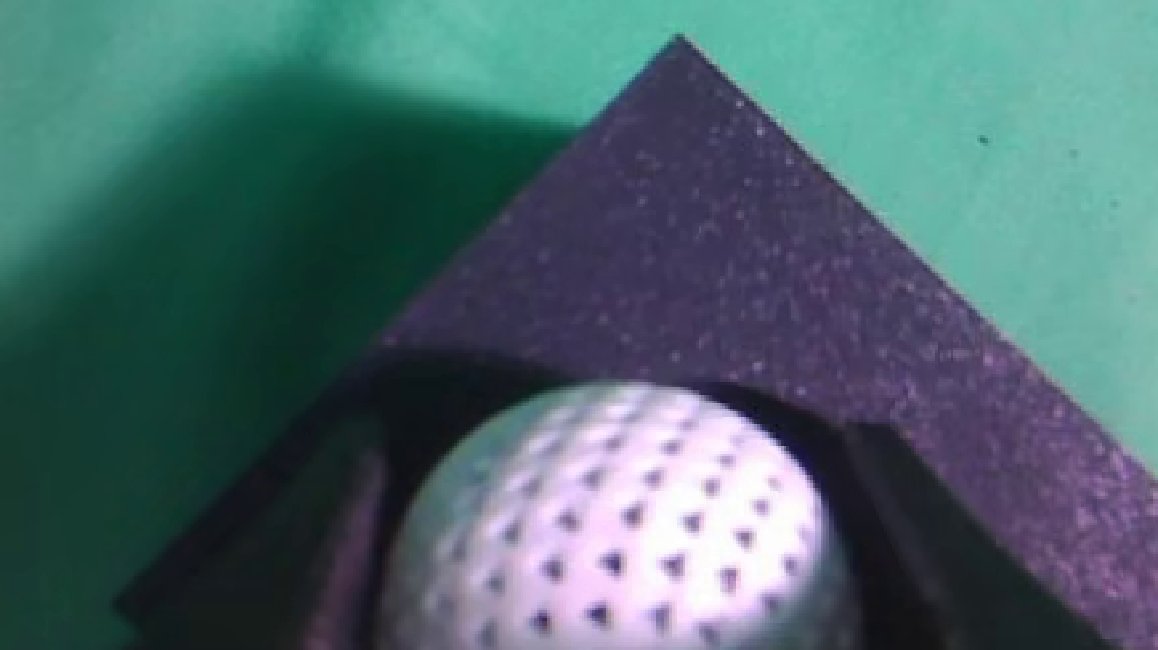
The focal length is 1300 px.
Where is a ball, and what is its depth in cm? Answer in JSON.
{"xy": [620, 624], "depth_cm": 9.1}
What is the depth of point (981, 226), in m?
0.221
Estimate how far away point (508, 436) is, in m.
0.104
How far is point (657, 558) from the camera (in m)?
0.093
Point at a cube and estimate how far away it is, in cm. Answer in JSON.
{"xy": [827, 325], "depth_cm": 12.8}
